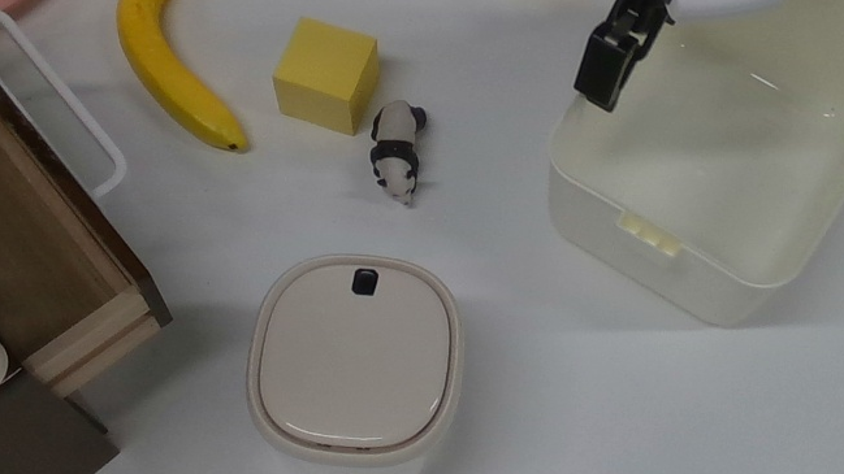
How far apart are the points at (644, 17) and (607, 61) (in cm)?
3.6
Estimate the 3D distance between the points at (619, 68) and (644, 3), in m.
0.044
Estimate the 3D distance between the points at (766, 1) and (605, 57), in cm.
12.5
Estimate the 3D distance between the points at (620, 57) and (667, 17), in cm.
5.0
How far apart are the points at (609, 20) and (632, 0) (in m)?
0.041
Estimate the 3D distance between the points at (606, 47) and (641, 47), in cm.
4.4
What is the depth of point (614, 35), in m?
0.729
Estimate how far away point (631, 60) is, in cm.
77.0
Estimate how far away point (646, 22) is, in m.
0.747
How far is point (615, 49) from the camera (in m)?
0.727
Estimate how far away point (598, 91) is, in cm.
76.8
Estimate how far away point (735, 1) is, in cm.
63.7
